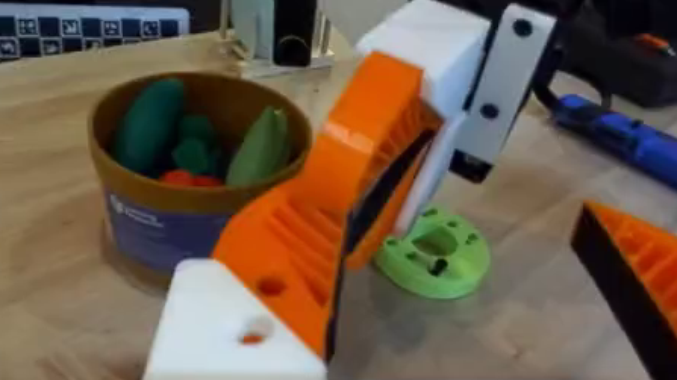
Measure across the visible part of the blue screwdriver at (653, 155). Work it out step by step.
Physical size ≈ 4.5 cm
Endpoints: (646, 173), (663, 133)
Size in pixels = √((663 − 646)² + (173 − 133)²) = 43 px
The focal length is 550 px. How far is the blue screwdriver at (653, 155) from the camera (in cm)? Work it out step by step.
Depth = focal length × physical size ÷ size in pixels = 550 × 4.5 ÷ 43 = 57.6 cm
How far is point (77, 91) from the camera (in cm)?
53.0
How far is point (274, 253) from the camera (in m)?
0.13
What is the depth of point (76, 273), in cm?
35.4
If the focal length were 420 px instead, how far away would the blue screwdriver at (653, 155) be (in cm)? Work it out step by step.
Depth = focal length × physical size ÷ size in pixels = 420 × 4.5 ÷ 43 = 44.0 cm
